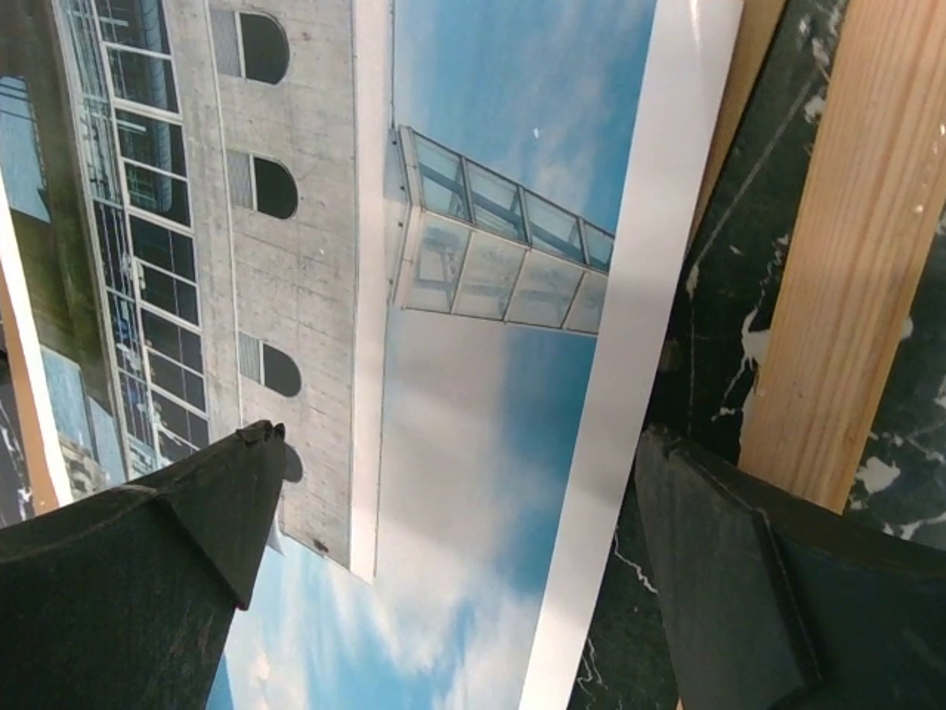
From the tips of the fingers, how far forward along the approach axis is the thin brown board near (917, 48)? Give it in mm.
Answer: Roughly 22 millimeters ahead of the tips.
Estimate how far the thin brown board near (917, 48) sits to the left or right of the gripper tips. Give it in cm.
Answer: About 7.8 centimeters right.
